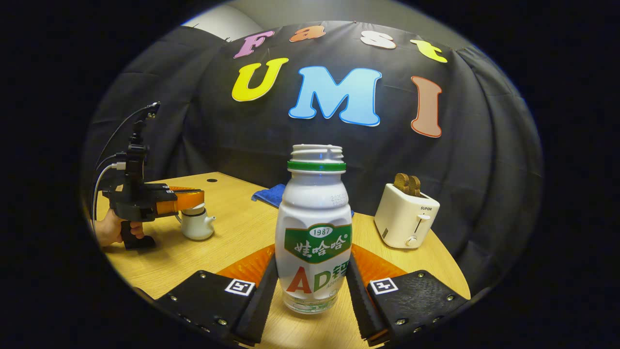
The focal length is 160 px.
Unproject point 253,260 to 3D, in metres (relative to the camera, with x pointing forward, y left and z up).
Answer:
(0.098, 0.045, -0.072)

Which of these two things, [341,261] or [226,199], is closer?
[341,261]

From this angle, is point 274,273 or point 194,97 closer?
point 274,273

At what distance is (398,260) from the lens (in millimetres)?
278

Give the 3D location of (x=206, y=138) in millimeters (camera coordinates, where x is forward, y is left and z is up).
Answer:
(679, 573, 244)

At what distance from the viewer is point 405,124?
0.450 meters

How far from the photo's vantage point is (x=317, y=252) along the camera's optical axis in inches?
3.35

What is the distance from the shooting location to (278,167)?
615 millimetres

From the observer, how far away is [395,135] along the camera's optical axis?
1.537 ft

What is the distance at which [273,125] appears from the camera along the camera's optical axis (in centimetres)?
57.4

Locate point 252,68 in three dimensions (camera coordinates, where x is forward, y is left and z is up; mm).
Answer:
(546, 296, 630)

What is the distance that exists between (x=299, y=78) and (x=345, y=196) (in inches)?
24.55

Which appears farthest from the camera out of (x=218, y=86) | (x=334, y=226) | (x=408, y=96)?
(x=218, y=86)

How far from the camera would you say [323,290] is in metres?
0.093

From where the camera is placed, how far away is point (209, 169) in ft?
2.346

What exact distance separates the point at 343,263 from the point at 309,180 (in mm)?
76

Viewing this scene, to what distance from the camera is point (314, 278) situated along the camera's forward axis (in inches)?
3.43

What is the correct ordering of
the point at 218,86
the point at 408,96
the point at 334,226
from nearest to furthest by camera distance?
the point at 334,226, the point at 408,96, the point at 218,86

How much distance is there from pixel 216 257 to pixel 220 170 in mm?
613

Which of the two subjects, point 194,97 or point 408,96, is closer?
point 408,96

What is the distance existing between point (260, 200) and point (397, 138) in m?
0.552

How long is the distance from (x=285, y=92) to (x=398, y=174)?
53.9 cm

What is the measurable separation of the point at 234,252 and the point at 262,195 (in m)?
0.298
